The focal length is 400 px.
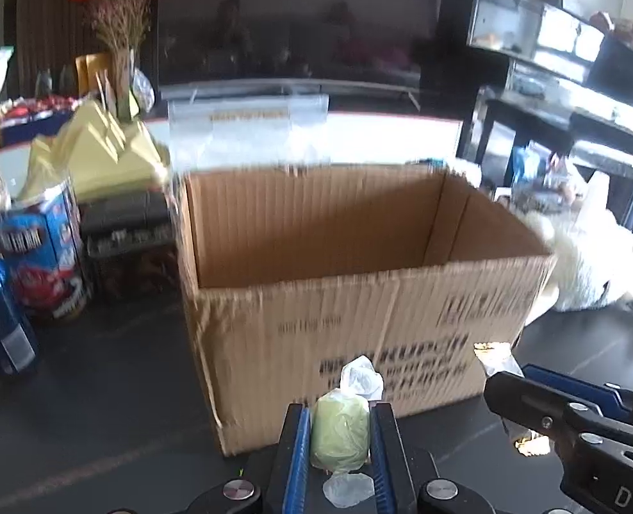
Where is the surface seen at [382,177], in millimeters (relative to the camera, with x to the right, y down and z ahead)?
(55, -69, 329)

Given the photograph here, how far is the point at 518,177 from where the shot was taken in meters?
0.596

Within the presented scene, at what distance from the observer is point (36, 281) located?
31.8cm

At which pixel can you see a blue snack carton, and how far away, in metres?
[43,259], 0.314 metres

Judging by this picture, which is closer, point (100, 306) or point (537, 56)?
point (100, 306)

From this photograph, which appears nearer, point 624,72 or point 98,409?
point 98,409

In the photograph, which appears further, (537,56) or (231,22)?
(537,56)

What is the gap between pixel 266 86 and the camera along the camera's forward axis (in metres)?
1.548

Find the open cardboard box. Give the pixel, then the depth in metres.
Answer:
(343, 297), 0.191 metres

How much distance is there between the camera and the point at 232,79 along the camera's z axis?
1.497 m

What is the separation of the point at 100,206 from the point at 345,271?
28.1 cm

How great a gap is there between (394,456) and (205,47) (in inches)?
65.11

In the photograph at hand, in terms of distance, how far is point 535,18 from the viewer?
1.422m

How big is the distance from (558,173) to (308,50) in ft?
4.109

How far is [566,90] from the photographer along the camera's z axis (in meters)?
1.383

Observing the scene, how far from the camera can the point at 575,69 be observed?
5.305ft

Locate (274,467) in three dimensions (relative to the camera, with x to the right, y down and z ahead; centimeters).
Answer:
(-1.0, 4.7, 8.0)

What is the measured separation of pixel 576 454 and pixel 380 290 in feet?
0.411

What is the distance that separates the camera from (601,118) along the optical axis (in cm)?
149.7
